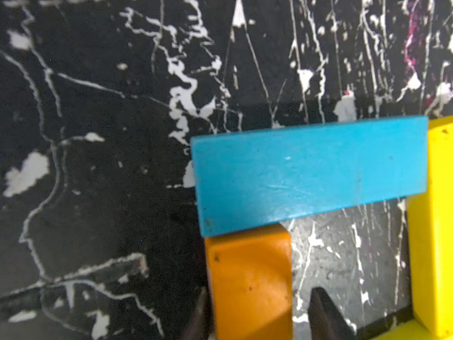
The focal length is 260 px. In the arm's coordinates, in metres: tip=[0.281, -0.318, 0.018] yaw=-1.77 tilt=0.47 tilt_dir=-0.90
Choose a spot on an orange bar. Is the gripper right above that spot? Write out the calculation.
Orange bar: pixel (251, 305)
Going straight down, the gripper lands at: (261, 302)
Gap right in the picture ~ -0.008 m
Gap up in the picture ~ 0.010 m
Picture right, in the arm's axes = (cos(yaw), sin(yaw)) = (cos(-1.77), sin(-1.77)) = (-0.198, -0.980)
Picture up, in the arm's axes = (-sin(yaw), cos(yaw)) = (0.980, -0.198)
Move = gap right * picture right + gap up * picture up = -0.008 * (-0.198, -0.980) + 0.010 * (0.980, -0.198) = (0.011, 0.006) m
Goal = tip + move = (0.281, -0.318) + (0.011, 0.006) = (0.292, -0.312) m
Length of the move = sqrt(0.011**2 + 0.006**2) = 0.013 m
Lined up (within 0.02 m)? 0.013 < 0.02, so yes
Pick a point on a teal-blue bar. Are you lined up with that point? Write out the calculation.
Teal-blue bar: pixel (309, 170)
Going straight down, the gripper lands at: (261, 302)
Gap right in the picture ~ 0.014 m
Gap up in the picture ~ 0.047 m
Picture right, in the arm's axes = (cos(yaw), sin(yaw)) = (cos(-1.77), sin(-1.77)) = (-0.198, -0.980)
Picture up, in the arm's axes = (-sin(yaw), cos(yaw)) = (0.980, -0.198)
Move = gap right * picture right + gap up * picture up = 0.014 * (-0.198, -0.980) + 0.047 * (0.980, -0.198) = (0.043, -0.023) m
Goal = tip + move = (0.281, -0.318) + (0.043, -0.023) = (0.324, -0.341) m
Length of the move = sqrt(0.043**2 + (-0.023)**2) = 0.049 m
Lined up (within 0.02 m)? 0.049 >= 0.02, so no
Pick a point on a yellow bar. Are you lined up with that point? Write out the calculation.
Yellow bar: pixel (448, 218)
Going straight down, the gripper lands at: (261, 302)
Gap right in the picture ~ 0.077 m
Gap up in the picture ~ 0.025 m
Picture right, in the arm's axes = (cos(yaw), sin(yaw)) = (cos(-1.77), sin(-1.77)) = (-0.198, -0.980)
Picture up, in the arm's axes = (-sin(yaw), cos(yaw)) = (0.980, -0.198)
Move = gap right * picture right + gap up * picture up = 0.077 * (-0.198, -0.980) + 0.025 * (0.980, -0.198) = (0.009, -0.080) m
Goal = tip + move = (0.281, -0.318) + (0.009, -0.080) = (0.290, -0.398) m
Length of the move = sqrt(0.009**2 + (-0.080)**2) = 0.081 m
Lined up (within 0.02 m)? 0.081 >= 0.02, so no
